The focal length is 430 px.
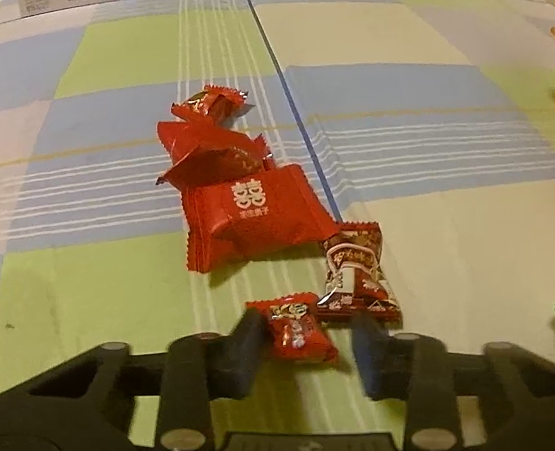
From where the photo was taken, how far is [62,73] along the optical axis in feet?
1.02

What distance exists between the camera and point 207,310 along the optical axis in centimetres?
17.9

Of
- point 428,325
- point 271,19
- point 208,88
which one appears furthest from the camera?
point 271,19

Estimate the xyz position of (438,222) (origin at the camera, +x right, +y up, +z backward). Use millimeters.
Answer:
(83, 1, -212)

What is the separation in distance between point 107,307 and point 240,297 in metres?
0.06

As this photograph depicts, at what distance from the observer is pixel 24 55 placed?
34.0 centimetres

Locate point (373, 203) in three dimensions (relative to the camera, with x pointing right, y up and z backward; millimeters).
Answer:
(50, 11, -221)

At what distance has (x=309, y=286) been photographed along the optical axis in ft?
0.62

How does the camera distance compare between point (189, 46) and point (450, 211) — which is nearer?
point (450, 211)

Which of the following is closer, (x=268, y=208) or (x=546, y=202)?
(x=268, y=208)

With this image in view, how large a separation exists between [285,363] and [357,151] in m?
0.14

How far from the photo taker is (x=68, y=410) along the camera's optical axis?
6.5 cm

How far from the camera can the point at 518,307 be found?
6.92 inches

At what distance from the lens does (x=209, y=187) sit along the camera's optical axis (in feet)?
0.64

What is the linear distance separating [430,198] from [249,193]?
0.332 feet

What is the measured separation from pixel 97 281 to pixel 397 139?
0.625ft

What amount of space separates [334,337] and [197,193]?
8.8 cm

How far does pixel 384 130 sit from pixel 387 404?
0.17 meters

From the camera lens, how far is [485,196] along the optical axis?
22.4cm

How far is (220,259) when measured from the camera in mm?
184

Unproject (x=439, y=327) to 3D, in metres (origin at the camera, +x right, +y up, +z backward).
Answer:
(0.069, -0.045, -0.172)

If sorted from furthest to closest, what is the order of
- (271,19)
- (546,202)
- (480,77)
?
1. (271,19)
2. (480,77)
3. (546,202)

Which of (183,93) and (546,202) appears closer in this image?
(546,202)
